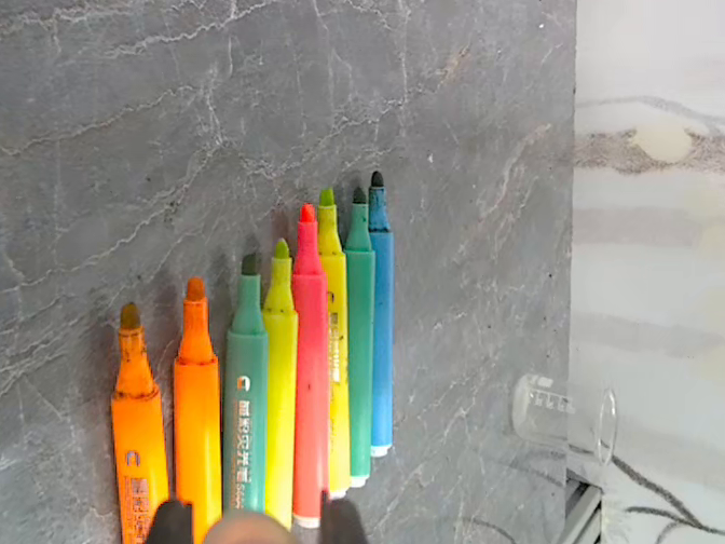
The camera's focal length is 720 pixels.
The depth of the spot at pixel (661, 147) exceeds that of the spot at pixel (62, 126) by 502 millimeters.
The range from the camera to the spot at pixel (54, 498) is 214 millimeters.
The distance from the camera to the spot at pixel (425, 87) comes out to 388 millimeters.
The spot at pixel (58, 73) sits 190 millimeters from the camera.
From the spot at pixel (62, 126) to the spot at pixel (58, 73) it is 14 millimeters.
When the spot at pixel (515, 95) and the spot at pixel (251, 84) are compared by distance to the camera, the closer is the spot at pixel (251, 84).
